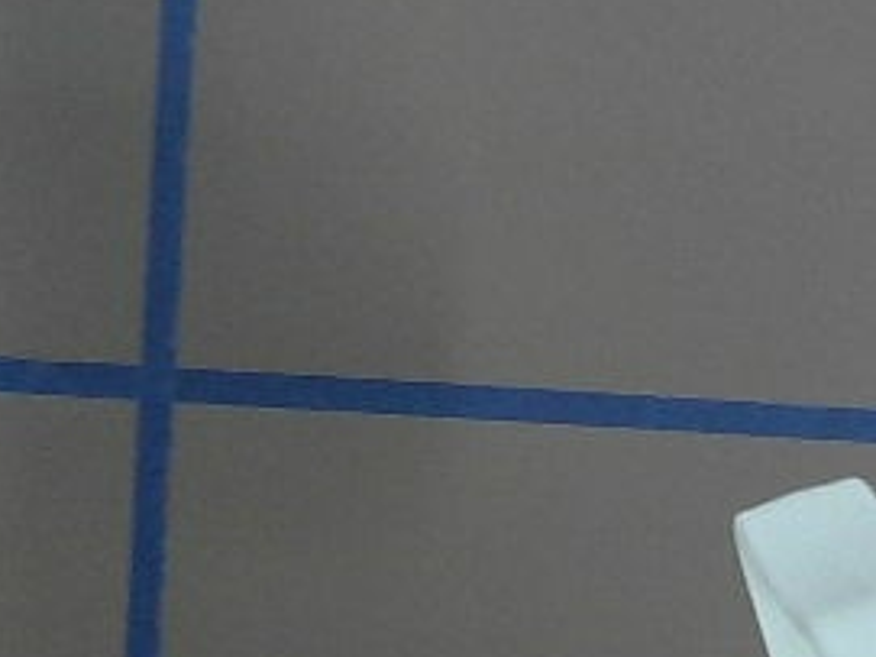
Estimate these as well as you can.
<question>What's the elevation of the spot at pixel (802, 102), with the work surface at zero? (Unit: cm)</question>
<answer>about 0.0 cm</answer>
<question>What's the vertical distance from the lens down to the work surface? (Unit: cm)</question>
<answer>about 43.5 cm</answer>
